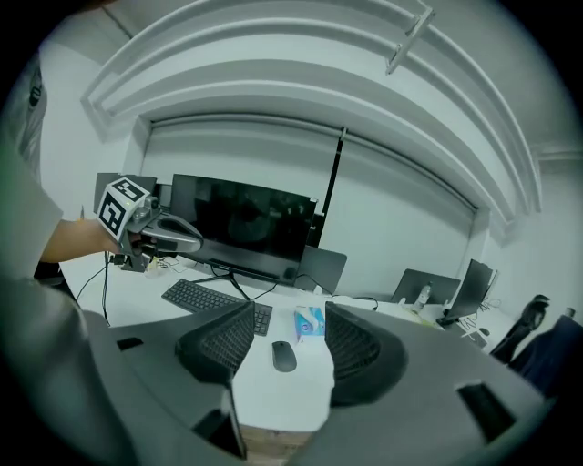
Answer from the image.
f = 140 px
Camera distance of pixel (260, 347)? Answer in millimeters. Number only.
341

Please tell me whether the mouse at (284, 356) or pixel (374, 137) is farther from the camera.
pixel (374, 137)

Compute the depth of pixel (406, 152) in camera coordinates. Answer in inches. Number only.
28.3

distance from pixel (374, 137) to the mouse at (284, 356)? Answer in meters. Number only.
1.221

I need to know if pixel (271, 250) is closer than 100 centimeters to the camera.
yes

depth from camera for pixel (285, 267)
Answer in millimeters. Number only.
531

